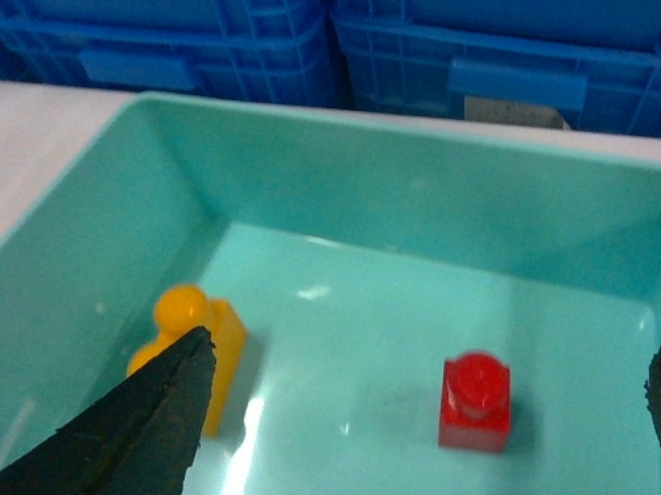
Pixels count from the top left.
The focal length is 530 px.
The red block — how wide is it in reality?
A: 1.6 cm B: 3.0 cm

B: 3.0 cm

